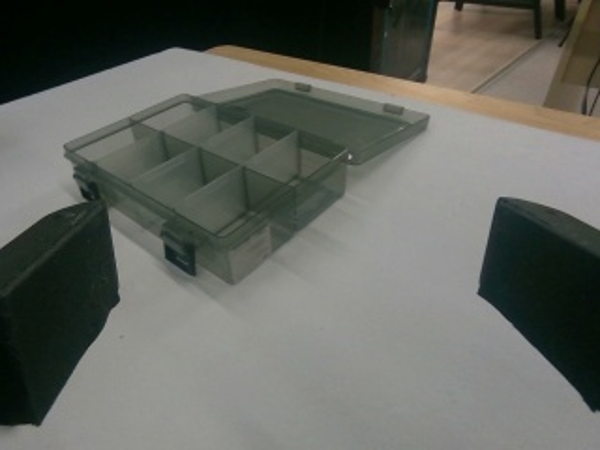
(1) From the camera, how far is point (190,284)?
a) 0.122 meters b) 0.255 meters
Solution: b
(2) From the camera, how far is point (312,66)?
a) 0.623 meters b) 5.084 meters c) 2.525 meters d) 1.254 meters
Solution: a
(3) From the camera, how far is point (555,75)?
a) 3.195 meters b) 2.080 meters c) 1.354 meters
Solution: c
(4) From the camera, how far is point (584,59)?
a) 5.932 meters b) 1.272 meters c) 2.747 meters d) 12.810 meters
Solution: b
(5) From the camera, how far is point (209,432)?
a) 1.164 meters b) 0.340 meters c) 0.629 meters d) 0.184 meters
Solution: d
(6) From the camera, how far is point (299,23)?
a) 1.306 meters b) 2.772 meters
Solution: a
